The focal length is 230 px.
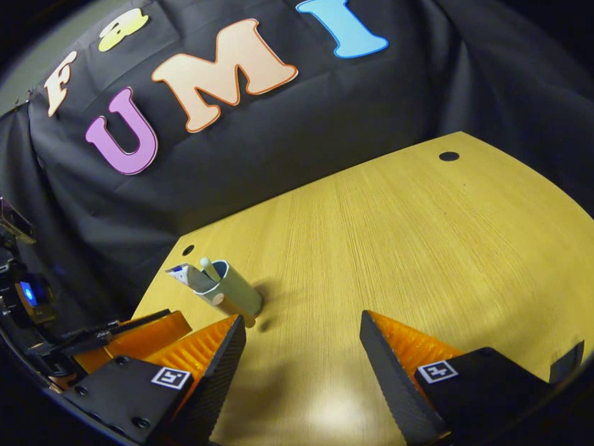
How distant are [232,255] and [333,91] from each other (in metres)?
0.558

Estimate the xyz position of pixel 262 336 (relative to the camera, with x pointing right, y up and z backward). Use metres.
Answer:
(-0.052, -0.191, -0.301)

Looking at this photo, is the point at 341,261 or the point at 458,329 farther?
the point at 341,261

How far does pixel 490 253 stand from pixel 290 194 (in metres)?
0.553

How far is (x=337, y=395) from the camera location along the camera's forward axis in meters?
0.183

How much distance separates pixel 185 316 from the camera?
405mm

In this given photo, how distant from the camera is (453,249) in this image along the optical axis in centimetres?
27.0

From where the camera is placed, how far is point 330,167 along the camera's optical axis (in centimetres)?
67.2

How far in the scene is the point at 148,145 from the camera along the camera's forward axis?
23.44 inches

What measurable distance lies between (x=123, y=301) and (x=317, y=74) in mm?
1421

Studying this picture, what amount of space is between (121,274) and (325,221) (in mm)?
1105

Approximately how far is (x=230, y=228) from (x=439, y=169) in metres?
0.587

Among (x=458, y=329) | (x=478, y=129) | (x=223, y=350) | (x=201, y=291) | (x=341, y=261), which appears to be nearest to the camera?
(x=223, y=350)

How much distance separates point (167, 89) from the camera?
50.1cm

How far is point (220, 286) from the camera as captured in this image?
0.296 metres

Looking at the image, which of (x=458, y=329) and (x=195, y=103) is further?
(x=195, y=103)

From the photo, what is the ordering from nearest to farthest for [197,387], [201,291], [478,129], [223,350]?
[197,387]
[223,350]
[201,291]
[478,129]

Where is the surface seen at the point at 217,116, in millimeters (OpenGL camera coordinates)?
(-231, 349, -569)

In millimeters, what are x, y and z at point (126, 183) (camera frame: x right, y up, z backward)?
(-636, 167, -669)

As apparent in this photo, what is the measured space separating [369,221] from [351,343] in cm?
24.8

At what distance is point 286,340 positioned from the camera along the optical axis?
280 millimetres

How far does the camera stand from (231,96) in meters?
0.536

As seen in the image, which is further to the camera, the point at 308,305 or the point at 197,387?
the point at 308,305
